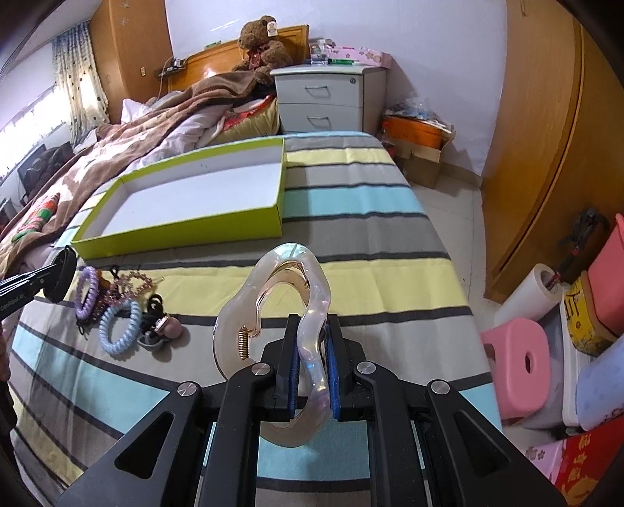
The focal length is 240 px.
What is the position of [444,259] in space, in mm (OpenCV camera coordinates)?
(110, -2, 175)

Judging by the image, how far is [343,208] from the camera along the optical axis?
0.735 ft

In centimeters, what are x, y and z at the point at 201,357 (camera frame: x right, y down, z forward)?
(-7.2, 6.3, 13.9)

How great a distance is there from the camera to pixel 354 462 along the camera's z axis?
0.09 m

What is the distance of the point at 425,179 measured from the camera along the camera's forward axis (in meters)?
1.06

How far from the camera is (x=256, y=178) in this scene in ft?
0.89

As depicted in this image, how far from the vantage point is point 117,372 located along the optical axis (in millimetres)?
127

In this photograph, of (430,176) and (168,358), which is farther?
(430,176)

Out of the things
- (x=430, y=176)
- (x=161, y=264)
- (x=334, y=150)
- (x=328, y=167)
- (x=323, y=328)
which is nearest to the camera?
(x=323, y=328)

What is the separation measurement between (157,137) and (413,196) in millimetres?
953

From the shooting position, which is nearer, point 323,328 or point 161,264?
point 323,328

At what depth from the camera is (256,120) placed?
2.897 feet

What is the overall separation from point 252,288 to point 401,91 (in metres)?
1.34

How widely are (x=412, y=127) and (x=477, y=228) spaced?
0.56 m

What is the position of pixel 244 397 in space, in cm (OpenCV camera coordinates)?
(-2.0, 4.1, 6.2)

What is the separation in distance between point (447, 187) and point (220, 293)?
1312 millimetres

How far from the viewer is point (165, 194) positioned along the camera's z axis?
0.27 m

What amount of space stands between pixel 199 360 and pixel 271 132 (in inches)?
41.50

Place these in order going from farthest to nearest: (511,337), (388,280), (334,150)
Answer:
(511,337), (334,150), (388,280)

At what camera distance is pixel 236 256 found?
194mm

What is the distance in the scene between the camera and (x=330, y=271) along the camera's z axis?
178mm

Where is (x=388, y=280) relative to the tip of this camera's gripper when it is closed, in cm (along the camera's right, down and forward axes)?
(5.6, -2.3, 3.9)

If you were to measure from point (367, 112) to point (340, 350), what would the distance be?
1.02 meters

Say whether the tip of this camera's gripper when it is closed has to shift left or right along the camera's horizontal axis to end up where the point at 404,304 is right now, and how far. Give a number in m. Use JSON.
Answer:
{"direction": "right", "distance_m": 0.063}

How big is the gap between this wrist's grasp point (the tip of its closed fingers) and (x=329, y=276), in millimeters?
54

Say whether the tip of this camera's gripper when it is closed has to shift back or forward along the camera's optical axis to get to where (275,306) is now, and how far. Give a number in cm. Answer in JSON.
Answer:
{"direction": "forward", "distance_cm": 3.2}

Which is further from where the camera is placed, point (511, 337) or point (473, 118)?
point (473, 118)
